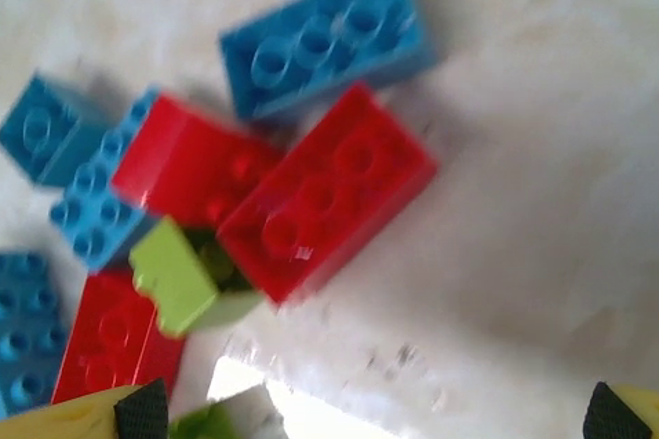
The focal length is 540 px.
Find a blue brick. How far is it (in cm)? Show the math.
Position in the image: (357, 28)
Edge pixels: (231, 79), (418, 8)
Size in pixels = sqrt((418 - 231)^2 + (79 - 8)^2) = 200 px
Actual size: about 6.3 cm
Distance from the camera = focal length * actual size / size in pixels = 540 * 6.3 / 200 = 17.0 cm
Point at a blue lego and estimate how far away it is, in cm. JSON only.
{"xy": [4, 336], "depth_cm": 19.0}
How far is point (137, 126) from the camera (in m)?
0.185
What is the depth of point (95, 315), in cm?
18.5
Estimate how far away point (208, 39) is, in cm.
20.5
